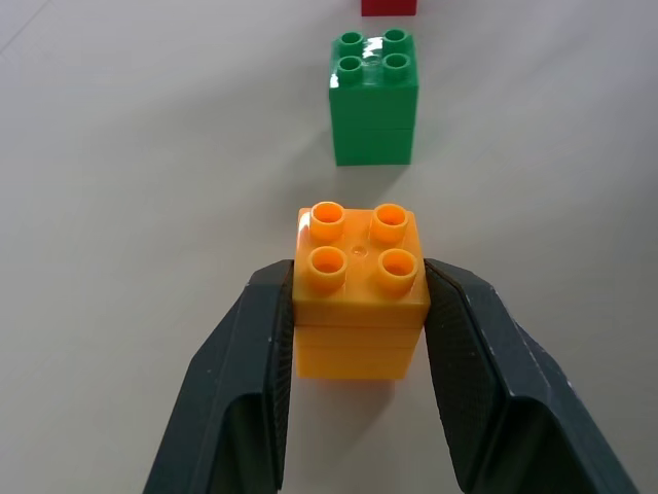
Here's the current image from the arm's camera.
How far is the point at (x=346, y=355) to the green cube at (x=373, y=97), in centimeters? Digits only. 8.9
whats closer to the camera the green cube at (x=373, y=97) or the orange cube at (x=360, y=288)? orange cube
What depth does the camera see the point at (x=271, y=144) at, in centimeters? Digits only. 18.4
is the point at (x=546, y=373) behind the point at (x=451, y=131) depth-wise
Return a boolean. False
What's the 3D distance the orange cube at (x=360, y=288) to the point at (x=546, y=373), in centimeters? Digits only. 4.0
